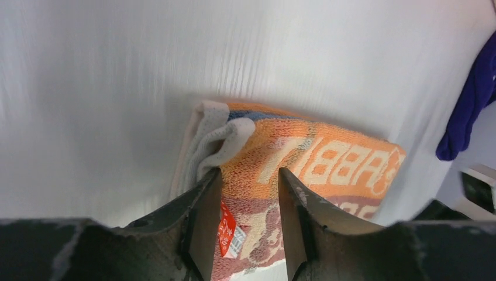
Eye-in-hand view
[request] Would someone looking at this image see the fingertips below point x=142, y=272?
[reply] no
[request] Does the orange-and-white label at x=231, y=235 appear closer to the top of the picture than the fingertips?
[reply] no
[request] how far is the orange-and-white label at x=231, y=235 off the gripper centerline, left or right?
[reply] left 0.011 meters
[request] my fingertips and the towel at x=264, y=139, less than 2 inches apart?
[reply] yes
